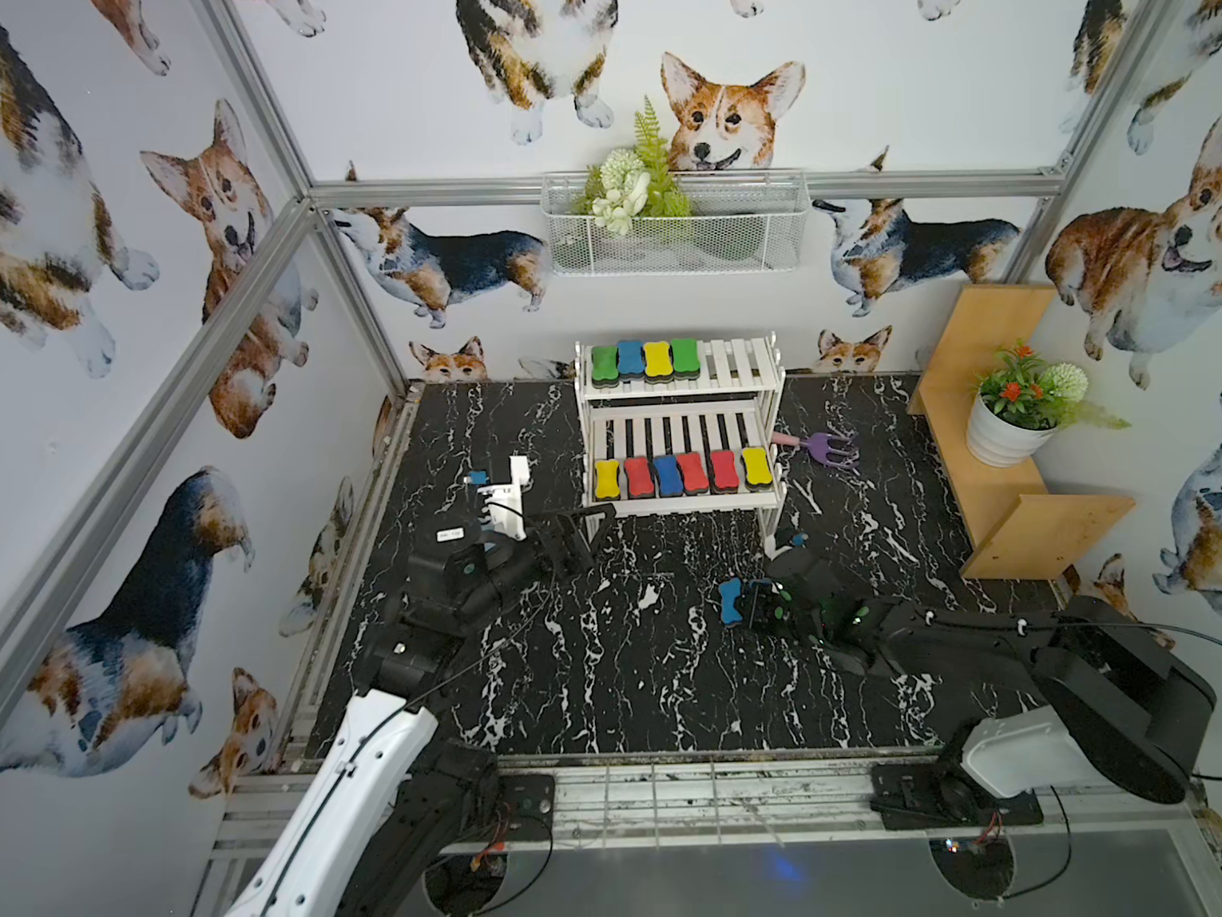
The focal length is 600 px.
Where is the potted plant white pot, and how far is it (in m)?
(1021, 400), 0.901 m
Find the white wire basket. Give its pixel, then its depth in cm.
(732, 211), 95.5 cm
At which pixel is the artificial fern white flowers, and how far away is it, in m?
(627, 186), 0.806 m
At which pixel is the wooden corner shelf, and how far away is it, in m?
(1015, 529), 0.831 m
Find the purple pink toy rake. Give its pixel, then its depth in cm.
(823, 444), 113.1 cm
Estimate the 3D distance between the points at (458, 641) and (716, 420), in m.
0.579
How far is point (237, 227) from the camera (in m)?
0.798
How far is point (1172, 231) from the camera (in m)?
0.789
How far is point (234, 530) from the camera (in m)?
0.775
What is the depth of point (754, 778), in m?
0.783
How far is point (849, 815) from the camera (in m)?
0.751
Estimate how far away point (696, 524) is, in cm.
102.1
